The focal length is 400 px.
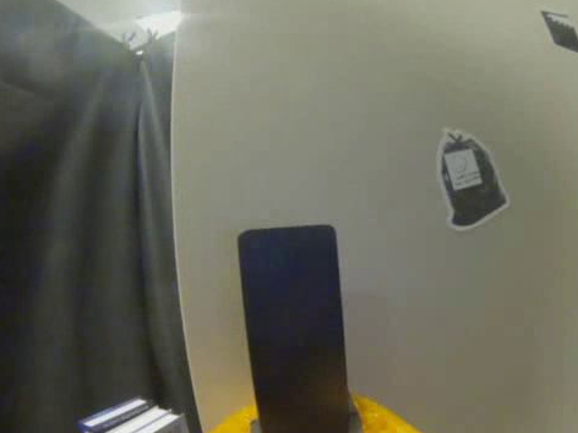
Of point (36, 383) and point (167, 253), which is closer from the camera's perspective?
point (36, 383)

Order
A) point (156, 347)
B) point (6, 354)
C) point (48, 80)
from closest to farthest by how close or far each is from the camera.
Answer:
point (6, 354)
point (48, 80)
point (156, 347)

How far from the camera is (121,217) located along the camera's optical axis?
898mm

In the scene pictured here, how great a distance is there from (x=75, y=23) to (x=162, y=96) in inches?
13.00

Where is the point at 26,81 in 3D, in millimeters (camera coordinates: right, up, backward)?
(-514, 305, -616)

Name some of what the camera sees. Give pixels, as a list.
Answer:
- bag-shaped sticker (470, 180)
- handle strap (294, 354)
- shoe cabinet door (382, 182)

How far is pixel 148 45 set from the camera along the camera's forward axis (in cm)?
103.2

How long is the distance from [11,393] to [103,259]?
0.401 metres

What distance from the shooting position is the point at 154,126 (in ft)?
3.146

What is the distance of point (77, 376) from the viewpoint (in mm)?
671

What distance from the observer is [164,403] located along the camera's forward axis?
2.812 feet

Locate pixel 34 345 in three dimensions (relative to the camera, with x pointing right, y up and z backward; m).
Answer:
(-0.473, -0.261, -0.594)

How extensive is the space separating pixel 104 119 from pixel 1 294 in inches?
20.49

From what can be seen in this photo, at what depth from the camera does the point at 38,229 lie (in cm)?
65.6

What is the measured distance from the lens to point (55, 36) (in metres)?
0.680

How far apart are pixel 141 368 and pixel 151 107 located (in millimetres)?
751

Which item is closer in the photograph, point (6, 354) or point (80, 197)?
point (6, 354)

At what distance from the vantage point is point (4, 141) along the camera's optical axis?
577 mm
